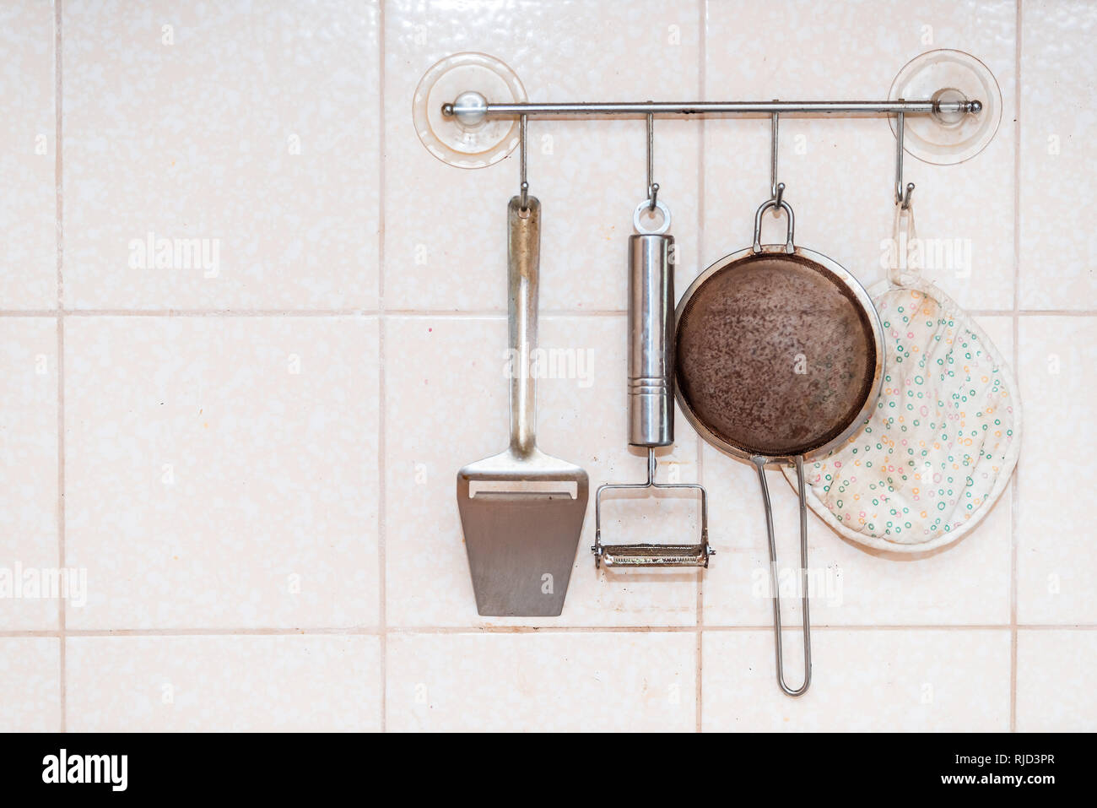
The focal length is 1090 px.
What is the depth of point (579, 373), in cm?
55.4
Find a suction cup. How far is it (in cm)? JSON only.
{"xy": [468, 105], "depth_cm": 54.7}
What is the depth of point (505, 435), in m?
0.56
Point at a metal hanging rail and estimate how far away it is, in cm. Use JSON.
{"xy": [710, 106], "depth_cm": 53.9}
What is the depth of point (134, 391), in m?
0.56
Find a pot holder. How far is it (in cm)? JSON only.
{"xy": [922, 423], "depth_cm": 54.8}
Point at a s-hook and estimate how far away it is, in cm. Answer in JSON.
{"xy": [772, 168], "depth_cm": 55.0}
